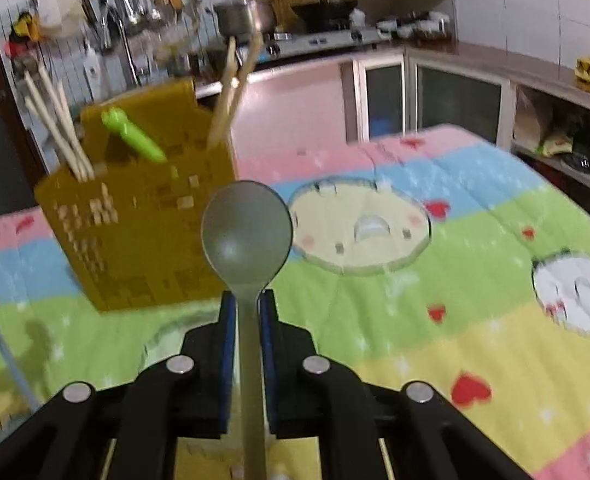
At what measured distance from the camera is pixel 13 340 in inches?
9.08

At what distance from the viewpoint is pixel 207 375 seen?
3.20 inches

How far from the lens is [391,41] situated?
147.1cm

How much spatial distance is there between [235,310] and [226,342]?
21 mm

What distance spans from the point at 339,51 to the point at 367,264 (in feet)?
4.05

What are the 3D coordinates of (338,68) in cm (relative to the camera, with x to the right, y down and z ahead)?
(19.9, -70.2, 126.9)

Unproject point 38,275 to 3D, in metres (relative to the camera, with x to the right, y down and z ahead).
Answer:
(-0.290, 0.047, 0.303)

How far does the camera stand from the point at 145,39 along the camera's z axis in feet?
3.94

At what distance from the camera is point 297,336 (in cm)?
9.9

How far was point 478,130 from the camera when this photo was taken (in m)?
1.22

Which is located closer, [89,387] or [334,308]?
[89,387]

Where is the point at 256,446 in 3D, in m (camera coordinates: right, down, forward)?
(-0.010, 0.069, 0.097)

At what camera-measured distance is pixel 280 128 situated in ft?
4.20

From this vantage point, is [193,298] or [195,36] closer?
[193,298]

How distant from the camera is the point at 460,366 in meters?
0.19

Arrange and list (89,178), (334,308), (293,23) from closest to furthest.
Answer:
(89,178) < (334,308) < (293,23)

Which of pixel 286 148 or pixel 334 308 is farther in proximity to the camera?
pixel 286 148

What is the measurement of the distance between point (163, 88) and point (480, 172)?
35.4cm

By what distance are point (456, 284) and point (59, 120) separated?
0.36m

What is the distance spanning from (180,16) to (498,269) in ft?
5.20

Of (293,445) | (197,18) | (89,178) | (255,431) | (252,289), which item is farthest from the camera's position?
(197,18)

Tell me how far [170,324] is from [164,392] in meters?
0.20

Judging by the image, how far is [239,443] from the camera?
17.6 cm
